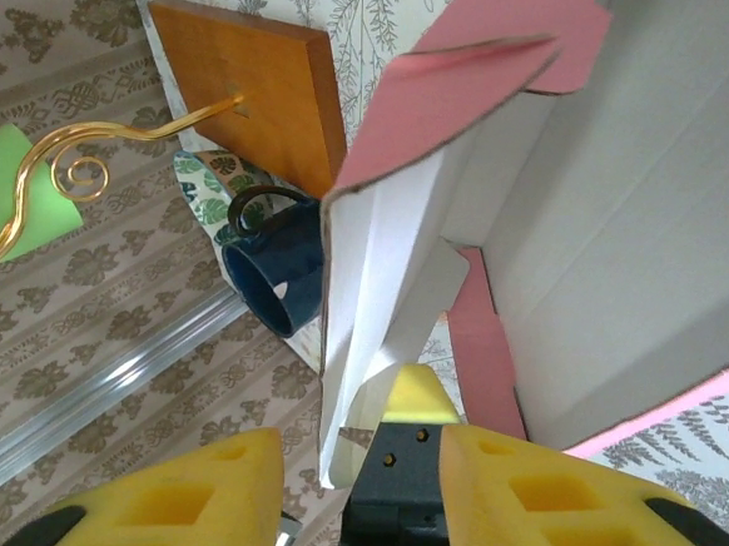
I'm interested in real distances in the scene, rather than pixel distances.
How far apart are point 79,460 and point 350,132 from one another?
664mm

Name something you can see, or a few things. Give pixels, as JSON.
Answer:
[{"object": "box", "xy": [604, 216]}]

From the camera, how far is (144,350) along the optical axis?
77.7cm

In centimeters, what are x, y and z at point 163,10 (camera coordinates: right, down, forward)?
(-16.0, -20.9, 38.1)

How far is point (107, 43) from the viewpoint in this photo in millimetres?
469

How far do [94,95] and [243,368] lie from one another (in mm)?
465

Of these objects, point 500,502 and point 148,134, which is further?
point 148,134

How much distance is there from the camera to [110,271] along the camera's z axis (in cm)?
64.7

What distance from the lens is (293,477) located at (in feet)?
2.302

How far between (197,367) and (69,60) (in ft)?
1.625

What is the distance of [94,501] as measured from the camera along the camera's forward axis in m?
0.066

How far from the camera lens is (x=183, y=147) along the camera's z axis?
0.586 metres

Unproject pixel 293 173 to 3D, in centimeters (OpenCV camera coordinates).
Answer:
(-5.4, -7.7, 37.4)

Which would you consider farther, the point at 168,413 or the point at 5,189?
the point at 168,413

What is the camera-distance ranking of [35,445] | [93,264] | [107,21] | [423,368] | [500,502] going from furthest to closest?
[35,445] > [93,264] > [107,21] > [423,368] > [500,502]

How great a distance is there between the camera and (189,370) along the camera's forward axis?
79.3 centimetres

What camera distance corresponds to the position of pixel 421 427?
0.208 m

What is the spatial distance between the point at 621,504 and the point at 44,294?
68.2 centimetres
